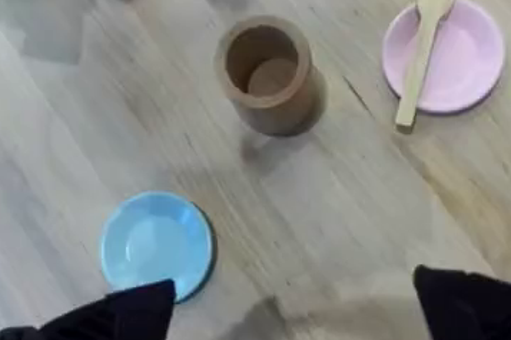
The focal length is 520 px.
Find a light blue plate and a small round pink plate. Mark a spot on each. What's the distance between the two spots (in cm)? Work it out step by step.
Light blue plate: at (156, 240), depth ~ 36.5 cm
Small round pink plate: at (467, 55), depth ~ 34.9 cm
Gap across the image ~ 24.5 cm
Depth gap = 36.5 - 34.9 = 1.6 cm
Total distance = sqrt(gap across the image**2 + depth gap**2) = sqrt(24.5**2 + 1.6**2) = 24.6 cm
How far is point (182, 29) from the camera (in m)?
0.380
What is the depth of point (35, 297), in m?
0.374
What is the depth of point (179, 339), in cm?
35.9
